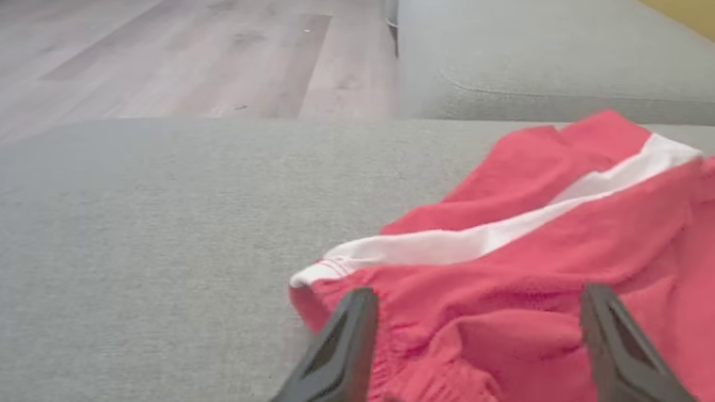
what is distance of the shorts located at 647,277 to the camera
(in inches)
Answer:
About 9.0 in from the camera.
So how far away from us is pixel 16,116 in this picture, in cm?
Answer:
Close to 148.3 cm.
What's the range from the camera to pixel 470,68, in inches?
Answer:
Around 27.9 in.
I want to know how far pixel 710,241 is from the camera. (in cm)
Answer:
Estimated at 26.9 cm.
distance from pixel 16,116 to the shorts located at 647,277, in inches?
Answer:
I get 62.8 in.
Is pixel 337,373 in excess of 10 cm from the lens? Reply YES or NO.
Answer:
NO
